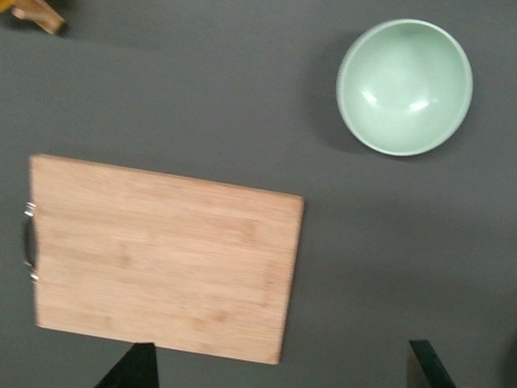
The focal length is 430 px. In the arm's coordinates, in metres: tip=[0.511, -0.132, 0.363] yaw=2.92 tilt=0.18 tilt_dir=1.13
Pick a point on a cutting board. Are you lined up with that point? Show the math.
Cutting board: pixel (172, 262)
Spot straight below the gripper: (313, 178)
Gap right in the image: about -0.181 m
Gap up in the image: about -0.105 m
Image right, in the arm's axes = (cos(yaw), sin(yaw)) = (cos(2.92), sin(2.92)) = (-0.976, 0.220)
Image up, in the arm's axes = (-sin(yaw), cos(yaw)) = (-0.220, -0.976)
Move = gap right * image right + gap up * image up = -0.181 * (-0.976, 0.220) + (-0.105) * (-0.220, -0.976) = (0.200, 0.063) m
New position = tip + move = (0.511, -0.132) + (0.200, 0.063) = (0.711, -0.069) m
Distance to move = sqrt(0.200^2 + 0.063^2) = 0.210 m
Lined up (within 0.02 m)? 0.210 >= 0.02, so no
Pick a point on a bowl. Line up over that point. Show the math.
Bowl: pixel (403, 81)
Spot straight below the gripper: (313, 178)
Gap right in the image: about 0.103 m
Gap up in the image: about 0.111 m
Image right, in the arm's axes = (cos(yaw), sin(yaw)) = (cos(2.92), sin(2.92)) = (-0.976, 0.220)
Image up, in the arm's axes = (-sin(yaw), cos(yaw)) = (-0.220, -0.976)
Move = gap right * image right + gap up * image up = 0.103 * (-0.976, 0.220) + 0.111 * (-0.220, -0.976) = (-0.125, -0.086) m
New position = tip + move = (0.511, -0.132) + (-0.125, -0.086) = (0.386, -0.218) m
Distance to move = sqrt((-0.125)^2 + (-0.086)^2) = 0.152 m
Already lined up (within 0.02 m)? 0.152 >= 0.02, so no
